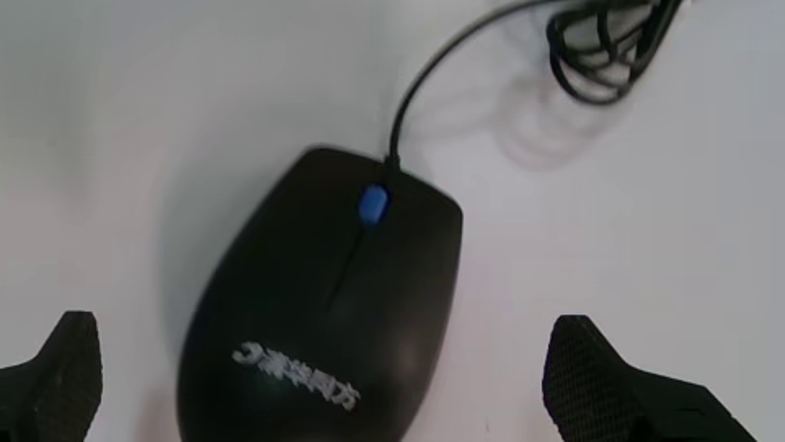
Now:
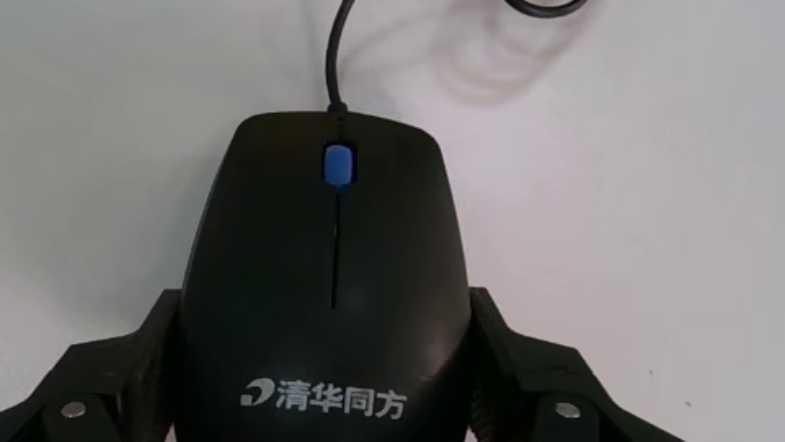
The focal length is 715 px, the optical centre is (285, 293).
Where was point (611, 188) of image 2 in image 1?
[629, 251]
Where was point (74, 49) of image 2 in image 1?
[195, 80]
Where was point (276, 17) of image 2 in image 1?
[365, 73]
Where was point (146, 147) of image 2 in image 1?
[250, 170]
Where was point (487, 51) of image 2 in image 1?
[538, 123]
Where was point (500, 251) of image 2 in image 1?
[533, 292]
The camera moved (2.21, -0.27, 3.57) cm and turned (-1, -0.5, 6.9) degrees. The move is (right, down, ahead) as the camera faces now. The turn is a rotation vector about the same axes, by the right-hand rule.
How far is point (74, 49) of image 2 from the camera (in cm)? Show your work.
Match in image 1: (195, 80)
Lens distortion: small
Corrected for the turn = (195, 80) rotated by (1, 0.5, -6.9) degrees = (175, 79)
Disparity in x = 175 - 74 = 101 px
Pixels from centre = 175 - 285 = -110 px
Depth = (focal length * move right - pixels from centre * move ahead) / disparity = (715 * 2.21 - (-110) * 3.57) / 101 = (1580.15 - (-392.7)) / 101 = 1972.85 / 101 = 19.5 cm
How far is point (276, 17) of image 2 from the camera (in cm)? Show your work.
Match in image 1: (365, 73)
Lens distortion: small
Corrected for the turn = (365, 73) rotated by (1, 0.5, -6.9) degrees = (344, 51)
Disparity in x = 344 - 276 = 68 px
Pixels from centre = 344 - 285 = 59 px
Depth = (focal length * move right - pixels from centre * move ahead) / disparity = (715 * 2.21 - 59 * 3.57) / 68 = (1580.15 - 210.63) / 68 = 1369.52 / 68 = 20.1 cm
